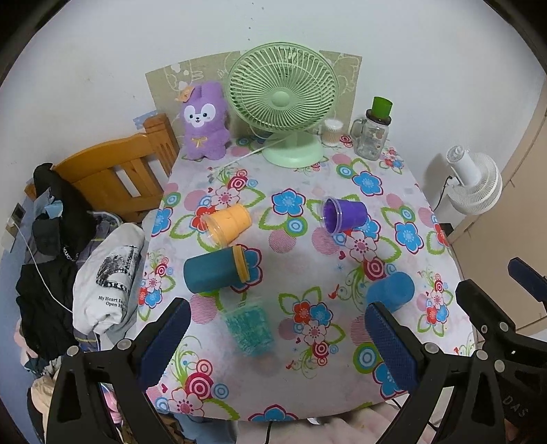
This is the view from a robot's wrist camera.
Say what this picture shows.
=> The picture shows a view from above of a floral table holding colored cup-like objects, a fan, a purple toy figure and a jar, with black gripper parts at the lower corners.
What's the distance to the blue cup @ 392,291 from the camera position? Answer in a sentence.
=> The z-distance from the camera to the blue cup @ 392,291 is 10.7 in.
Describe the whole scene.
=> Several colored cup-like objects lie scattered on a flower-patterned table, with a green fan, a purple toy figure and a clear jar near the back edge. A wooden chair piled with clothes stands to the left, and a white fan is to the right. Black gripper parts show in the lower corners.
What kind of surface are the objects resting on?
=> They are on a table with a colorful floral pattern.
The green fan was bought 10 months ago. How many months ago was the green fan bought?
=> The green fan was bought 10 months ago.
